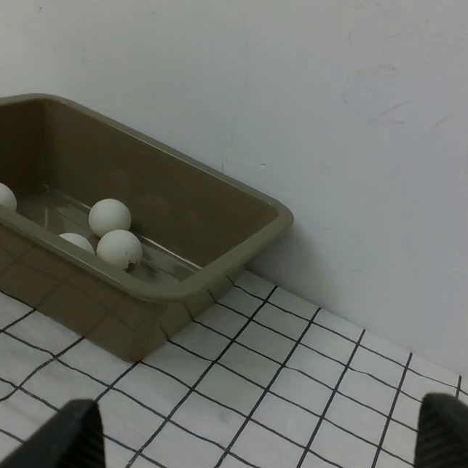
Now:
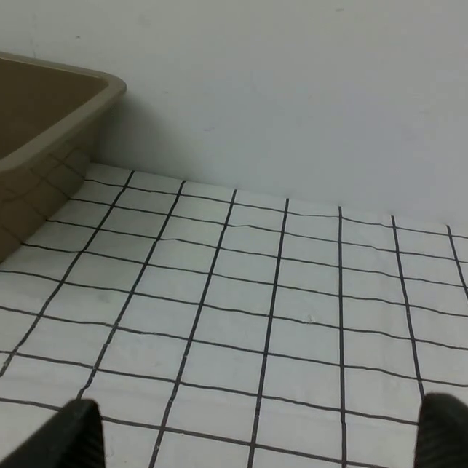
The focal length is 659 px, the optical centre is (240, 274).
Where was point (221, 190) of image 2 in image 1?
[351, 327]
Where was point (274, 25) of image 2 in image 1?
[443, 203]
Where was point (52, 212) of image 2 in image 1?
[199, 313]
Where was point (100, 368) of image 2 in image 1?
out of view
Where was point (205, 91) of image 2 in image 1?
[362, 238]
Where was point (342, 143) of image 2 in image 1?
out of view
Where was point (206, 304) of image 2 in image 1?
[311, 450]
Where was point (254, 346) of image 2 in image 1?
out of view
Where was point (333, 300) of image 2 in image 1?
out of view
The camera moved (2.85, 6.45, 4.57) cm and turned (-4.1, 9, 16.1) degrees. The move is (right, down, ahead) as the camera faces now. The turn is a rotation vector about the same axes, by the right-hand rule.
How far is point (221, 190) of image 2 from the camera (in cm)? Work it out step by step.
Same point in image 1: (351, 327)
Lens distortion: small
With the camera's turn undone = (351, 327) rotated by (4.1, -9, -16.1) degrees = (251, 262)
Shift in y = 262 - 190 = 72 px
Pixels from centre = 262 - 274 = -12 px
Depth = (focal length × move down - pixels from centre × move ahead) / shift = (659 × 6.45 - (-12) × 4.57) / 72 = (4250.55 - (-54.84)) / 72 = 4305.39 / 72 = 59.8 cm
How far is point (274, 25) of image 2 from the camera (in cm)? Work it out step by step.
Same point in image 1: (443, 203)
Lens distortion: small
With the camera's turn undone = (443, 203) rotated by (4.1, -9, -16.1) degrees = (304, 120)
Shift in y = 120 - 25 = 95 px
Pixels from centre = 120 - 274 = -154 px
Depth = (focal length × move down - pixels from centre × move ahead) / shift = (659 × 6.45 - (-154) × 4.57) / 95 = (4250.55 - (-703.78)) / 95 = 4954.33 / 95 = 52.2 cm
